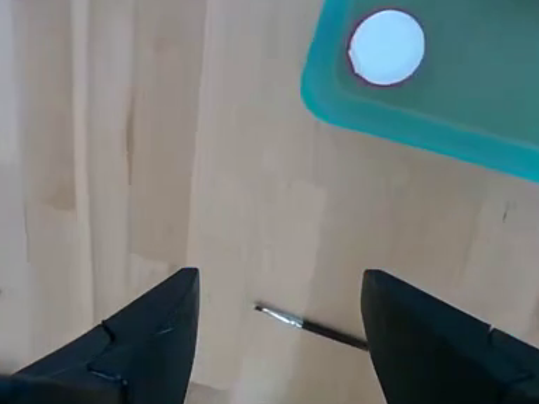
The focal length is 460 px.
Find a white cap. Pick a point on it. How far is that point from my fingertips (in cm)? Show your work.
Where the fingertips would meet: at (279, 288), depth ≈ 11.0 cm
White cap: at (388, 45), depth ≈ 17.1 cm
Forward = object depth - fingertip depth = 17.1 - 11.0 = 6.1 cm
Right of the fingertips ≈ 4.7 cm
Down from the fingertips ≈ -8.1 cm
Straight-line distance = √(forward² + right² + down²) = √(6.1² + 4.7² + (-8.1)²) = 11.2 cm
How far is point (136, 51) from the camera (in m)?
0.30
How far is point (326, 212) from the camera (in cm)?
30.3
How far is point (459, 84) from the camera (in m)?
0.26
